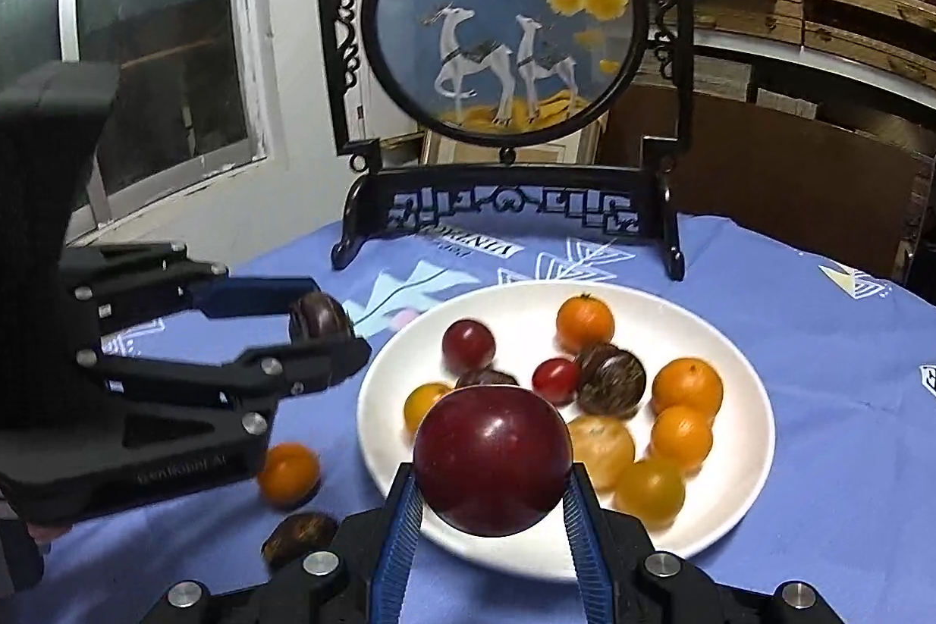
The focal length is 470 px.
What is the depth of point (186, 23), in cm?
88.6
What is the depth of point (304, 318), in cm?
17.7
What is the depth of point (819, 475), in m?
0.240
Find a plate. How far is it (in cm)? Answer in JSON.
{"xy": [661, 332], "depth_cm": 34.1}
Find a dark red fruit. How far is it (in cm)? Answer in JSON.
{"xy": [467, 346], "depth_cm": 31.2}
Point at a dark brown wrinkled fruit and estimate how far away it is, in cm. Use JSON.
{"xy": [303, 534], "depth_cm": 21.3}
